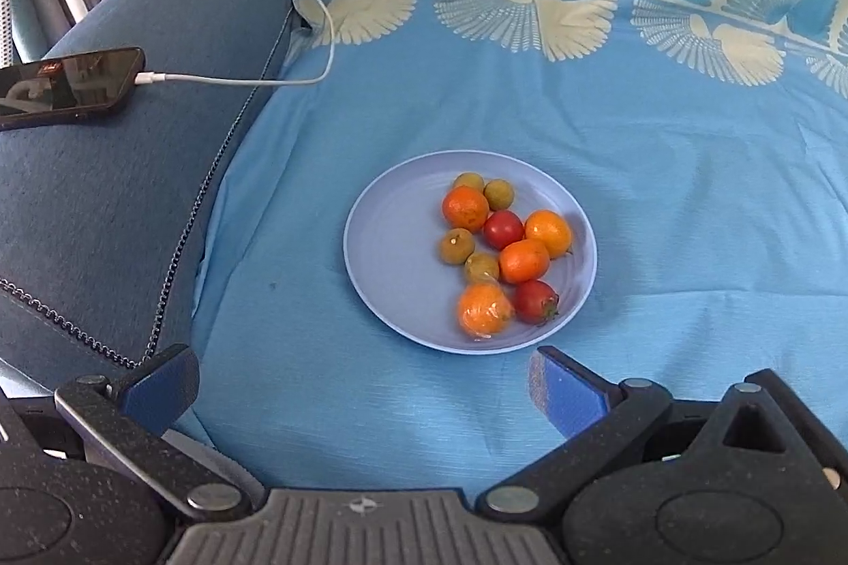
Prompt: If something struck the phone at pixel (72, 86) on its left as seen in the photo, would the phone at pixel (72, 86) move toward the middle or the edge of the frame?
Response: The middle

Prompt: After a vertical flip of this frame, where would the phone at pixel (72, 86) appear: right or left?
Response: Left

